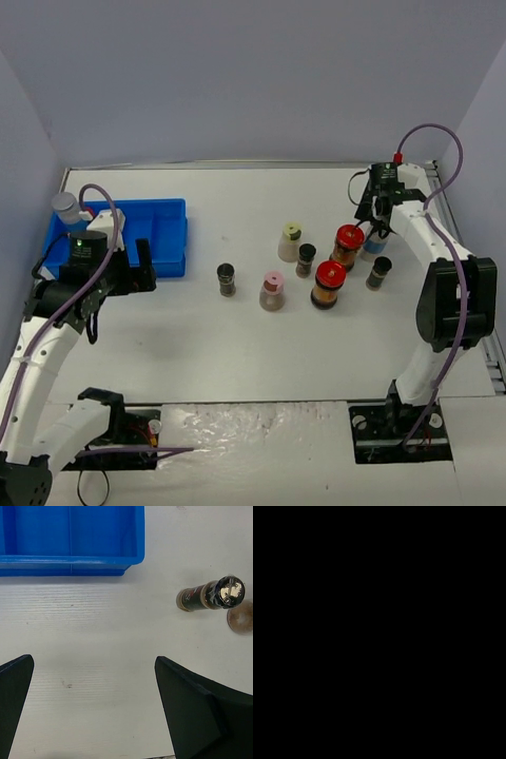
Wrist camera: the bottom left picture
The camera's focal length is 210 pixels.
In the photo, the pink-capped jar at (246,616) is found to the right of the gripper.
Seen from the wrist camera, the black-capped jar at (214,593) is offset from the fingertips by 0.146 meters right.
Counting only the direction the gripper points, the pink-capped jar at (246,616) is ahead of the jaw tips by 0.181 meters.
